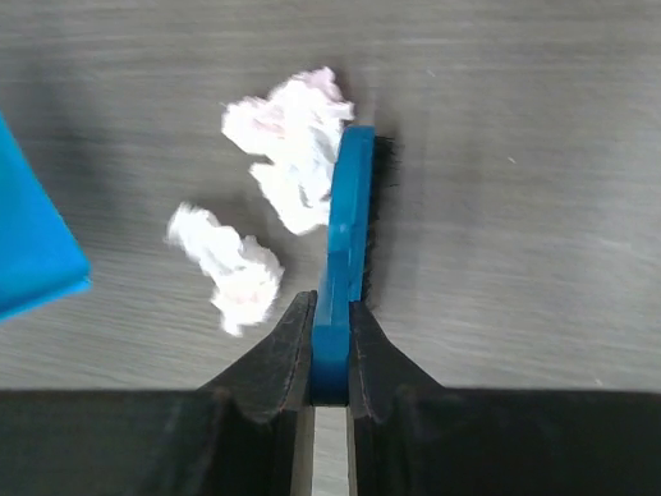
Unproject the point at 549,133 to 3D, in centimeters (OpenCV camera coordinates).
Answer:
(9.4, -4.9, 21.3)

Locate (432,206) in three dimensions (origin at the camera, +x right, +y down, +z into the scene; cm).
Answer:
(4.8, -2.0, 23.6)

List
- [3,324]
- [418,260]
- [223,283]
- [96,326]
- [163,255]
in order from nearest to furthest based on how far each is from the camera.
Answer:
1. [418,260]
2. [223,283]
3. [163,255]
4. [96,326]
5. [3,324]

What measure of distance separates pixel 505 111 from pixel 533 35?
3.2 cm

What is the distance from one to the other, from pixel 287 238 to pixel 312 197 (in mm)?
34

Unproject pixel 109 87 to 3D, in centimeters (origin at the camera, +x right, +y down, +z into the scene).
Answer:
(-12.2, -8.9, 27.8)

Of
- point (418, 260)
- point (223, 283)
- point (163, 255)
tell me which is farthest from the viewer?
point (163, 255)

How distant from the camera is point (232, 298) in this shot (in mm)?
273

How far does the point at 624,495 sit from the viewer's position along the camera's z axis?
0.030m

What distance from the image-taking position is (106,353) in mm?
325

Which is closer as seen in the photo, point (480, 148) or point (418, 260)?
point (480, 148)

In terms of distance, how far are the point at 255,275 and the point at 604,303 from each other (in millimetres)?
170

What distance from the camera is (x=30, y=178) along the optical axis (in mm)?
234

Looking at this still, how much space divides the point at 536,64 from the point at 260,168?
0.133 m

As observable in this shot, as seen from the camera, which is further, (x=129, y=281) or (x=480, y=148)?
(x=129, y=281)

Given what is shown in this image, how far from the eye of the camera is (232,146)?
26.2 centimetres

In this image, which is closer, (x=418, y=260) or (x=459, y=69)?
(x=459, y=69)

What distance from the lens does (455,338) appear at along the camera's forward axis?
0.247 meters

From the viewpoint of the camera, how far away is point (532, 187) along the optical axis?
22.0 centimetres

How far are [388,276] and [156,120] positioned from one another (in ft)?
0.494

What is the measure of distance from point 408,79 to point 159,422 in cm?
21.7

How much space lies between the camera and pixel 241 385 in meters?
0.083

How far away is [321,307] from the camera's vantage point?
125 millimetres
